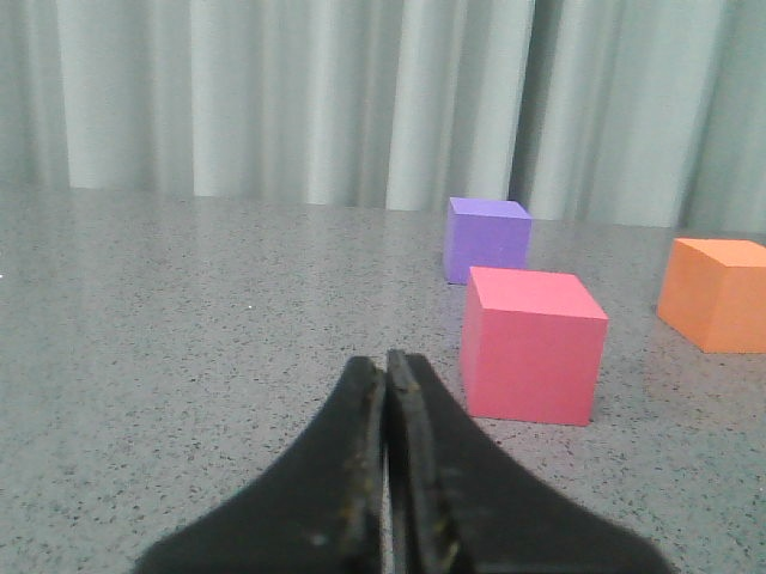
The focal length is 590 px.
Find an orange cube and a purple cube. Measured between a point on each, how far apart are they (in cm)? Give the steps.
Orange cube: at (713, 289), depth ~ 38.6 cm
Purple cube: at (487, 230), depth ~ 46.6 cm
Difference across the image ~ 14.0 cm
Depth difference = 46.6 - 38.6 = 8.0 cm
Straight-line distance = sqrt(difference across the image**2 + depth difference**2) = sqrt(14.0**2 + 8.0**2) = 16.1 cm
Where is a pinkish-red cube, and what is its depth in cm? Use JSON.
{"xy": [533, 323], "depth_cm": 28.1}
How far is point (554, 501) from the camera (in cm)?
6.8
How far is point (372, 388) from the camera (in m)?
0.103
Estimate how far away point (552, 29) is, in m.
0.662
